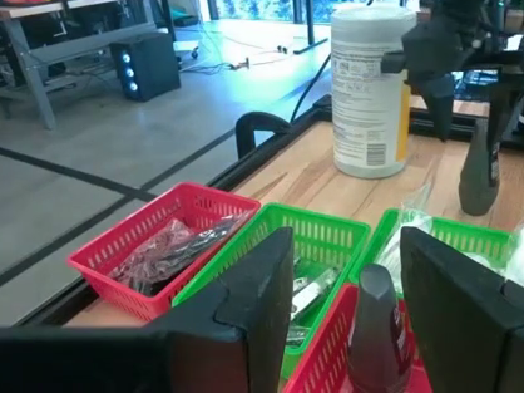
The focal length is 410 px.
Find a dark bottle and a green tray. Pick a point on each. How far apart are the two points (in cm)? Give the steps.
Dark bottle: at (379, 349), depth ~ 24.6 cm
Green tray: at (331, 237), depth ~ 39.8 cm
Difference across the image ~ 4.9 cm
Depth difference = 39.8 - 24.6 = 15.2 cm
Distance = sqrt(difference across the image**2 + depth difference**2) = sqrt(4.9**2 + 15.2**2) = 16.0 cm
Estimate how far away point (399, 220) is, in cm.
34.5
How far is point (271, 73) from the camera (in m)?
4.130
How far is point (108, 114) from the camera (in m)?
3.312
